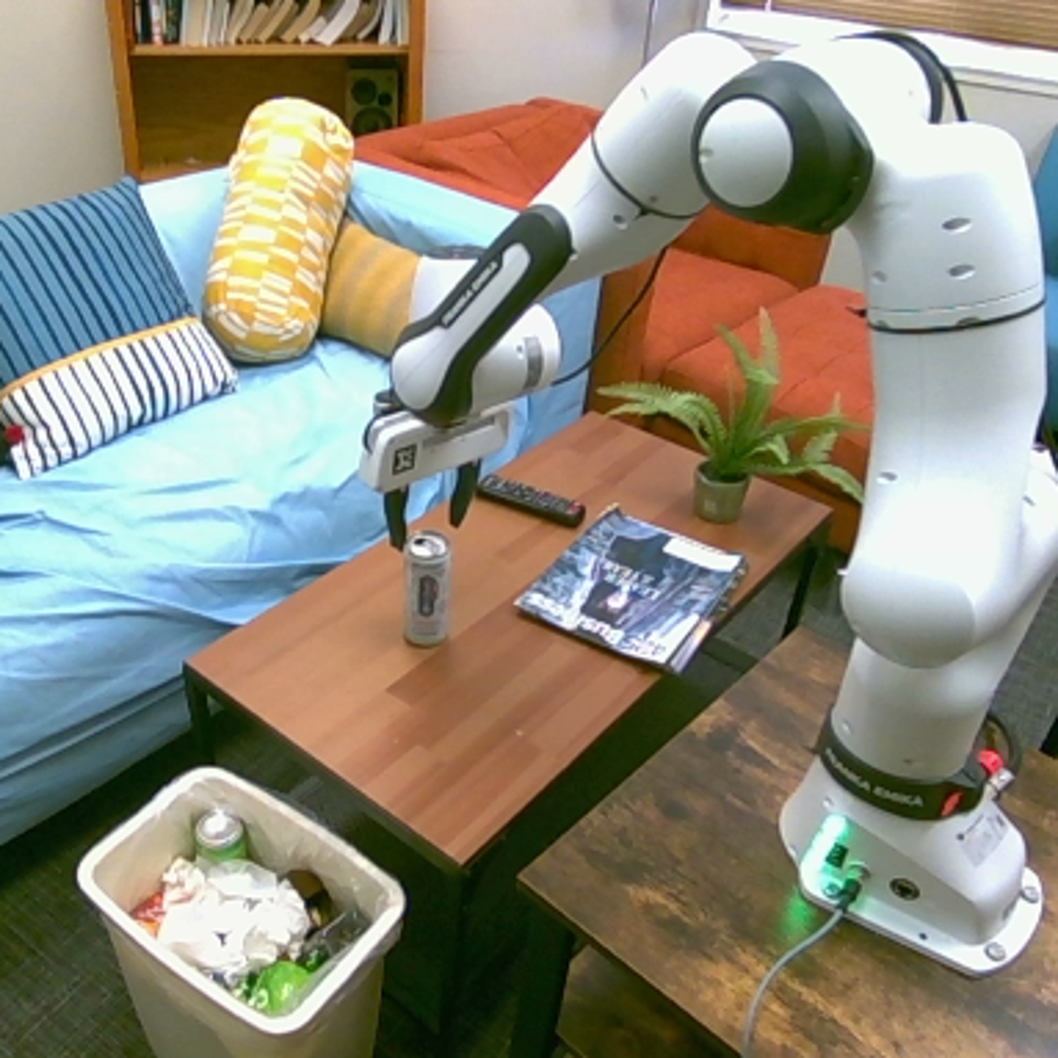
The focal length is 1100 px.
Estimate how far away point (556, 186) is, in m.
0.893
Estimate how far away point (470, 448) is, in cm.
124.3
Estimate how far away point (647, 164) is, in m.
0.829
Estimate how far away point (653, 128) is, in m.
0.813
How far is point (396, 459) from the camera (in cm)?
117.2
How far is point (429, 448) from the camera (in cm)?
119.8
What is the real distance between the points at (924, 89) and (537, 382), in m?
0.425
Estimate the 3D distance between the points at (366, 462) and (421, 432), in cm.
6.7
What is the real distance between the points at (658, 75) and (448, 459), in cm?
51.0
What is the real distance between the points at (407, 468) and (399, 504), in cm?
5.0
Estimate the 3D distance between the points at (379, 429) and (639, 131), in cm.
43.2
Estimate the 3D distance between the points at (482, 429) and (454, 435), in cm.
4.0
